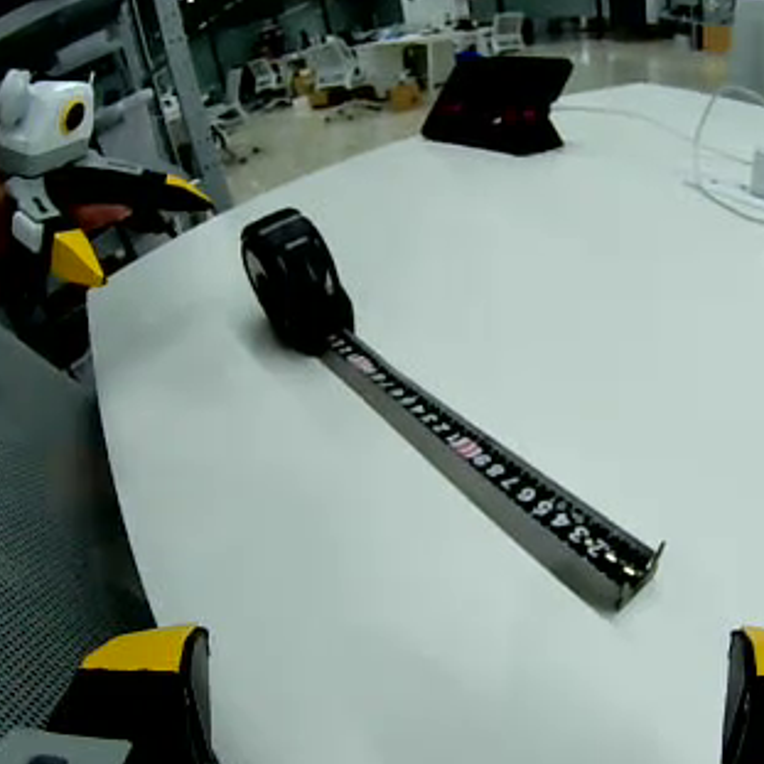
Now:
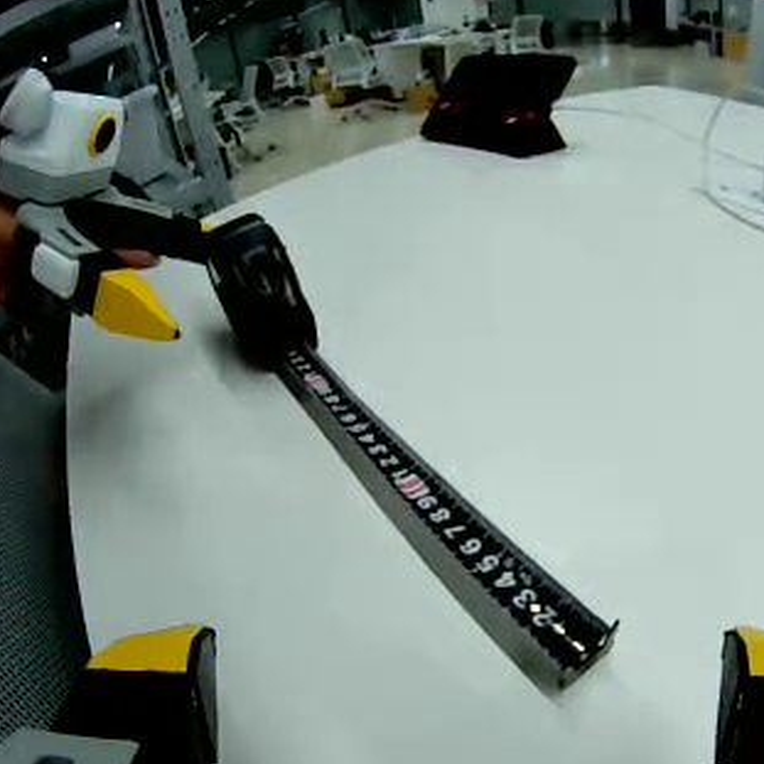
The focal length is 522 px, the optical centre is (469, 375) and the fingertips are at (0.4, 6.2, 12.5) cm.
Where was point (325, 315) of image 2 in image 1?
[358, 303]
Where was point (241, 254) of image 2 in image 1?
[284, 245]
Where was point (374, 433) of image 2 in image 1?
[424, 404]
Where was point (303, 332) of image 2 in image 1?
[341, 318]
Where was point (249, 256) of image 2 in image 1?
[292, 247]
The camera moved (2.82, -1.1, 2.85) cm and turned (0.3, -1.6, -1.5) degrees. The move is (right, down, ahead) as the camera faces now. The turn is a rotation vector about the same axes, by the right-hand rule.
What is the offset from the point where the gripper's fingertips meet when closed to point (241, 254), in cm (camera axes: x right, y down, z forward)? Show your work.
Same point in image 1: (284, 245)
Lens distortion: too large to triangulate
Estimated depth ~ 27.7 cm
Right of the camera ~ -13.2 cm
Down from the camera ~ -7.1 cm
Offset = (right, down, depth) - fingertips = (-13.2, -7.1, 27.7) - (0.4, 6.2, 12.5) = (-13.6, -13.3, 15.2) cm
Between the fingers? no
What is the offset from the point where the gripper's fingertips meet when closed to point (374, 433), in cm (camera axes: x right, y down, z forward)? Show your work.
Same point in image 1: (424, 404)
Lens distortion: small
Corrected for the turn = (424, 404) rotated by (-0.3, 1.6, 1.5) degrees = (438, 406)
Shift in x = 438 - 374 = 64 px
Pixels from centre = 438 - 469 = -31 px
Depth = (focal length * move right - pixels from centre * move ahead) / shift = (522 * 2.82 - (-31) * 2.85) / 64 = (1472.04 - (-88.35)) / 64 = 1560.39 / 64 = 24.4 cm
Right of the camera = (x - centre x) * depth / focal length = (374 - 469) * 24.4 / 522 = -4.4 cm
Down from the camera = (y - centre y) * depth / focal length = (433 - 375) * 24.4 / 522 = 2.7 cm
Offset = (right, down, depth) - fingertips = (-4.4, 2.7, 24.4) - (0.4, 6.2, 12.5) = (-4.8, -3.5, 11.9) cm
Between the fingers? no
